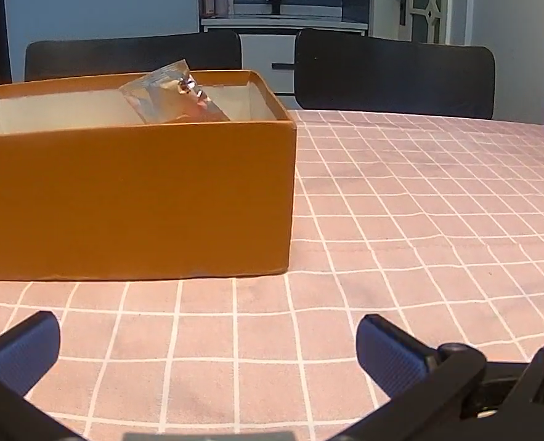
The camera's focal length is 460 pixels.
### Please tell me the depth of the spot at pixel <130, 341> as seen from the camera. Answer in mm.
I'd estimate 267 mm.

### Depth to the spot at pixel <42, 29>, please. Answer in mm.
Approximately 1749 mm.

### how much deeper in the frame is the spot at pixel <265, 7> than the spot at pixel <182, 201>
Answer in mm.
2052 mm.

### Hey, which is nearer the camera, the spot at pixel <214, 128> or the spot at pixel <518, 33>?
The nearer one is the spot at pixel <214, 128>.

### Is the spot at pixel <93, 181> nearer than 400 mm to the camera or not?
yes

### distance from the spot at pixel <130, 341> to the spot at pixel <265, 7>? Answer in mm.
Roughly 2426 mm.

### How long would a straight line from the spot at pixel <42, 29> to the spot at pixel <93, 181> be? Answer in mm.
About 1907 mm, straight-line.

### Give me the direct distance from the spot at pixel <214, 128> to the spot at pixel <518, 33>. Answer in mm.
Around 1006 mm, point to point.

